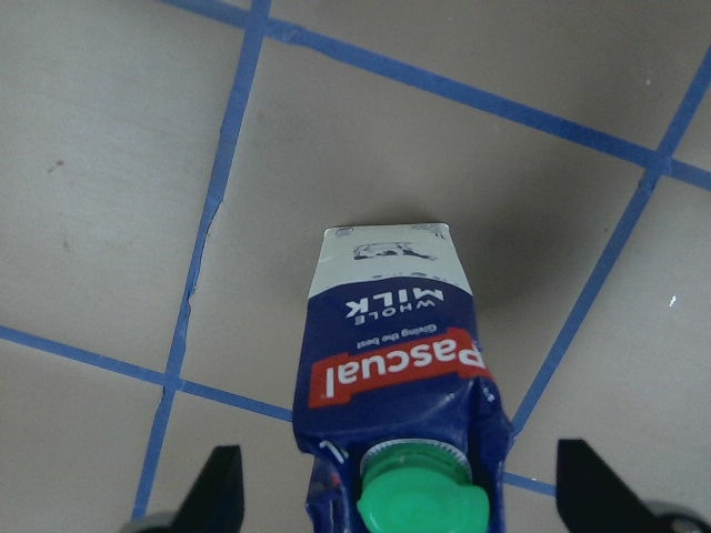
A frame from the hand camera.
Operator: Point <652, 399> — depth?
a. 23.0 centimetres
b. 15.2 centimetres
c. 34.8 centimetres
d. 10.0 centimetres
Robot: c
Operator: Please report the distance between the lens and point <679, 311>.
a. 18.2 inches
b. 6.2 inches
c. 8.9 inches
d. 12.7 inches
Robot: d
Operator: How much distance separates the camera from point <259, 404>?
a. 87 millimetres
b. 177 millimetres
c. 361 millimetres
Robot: c
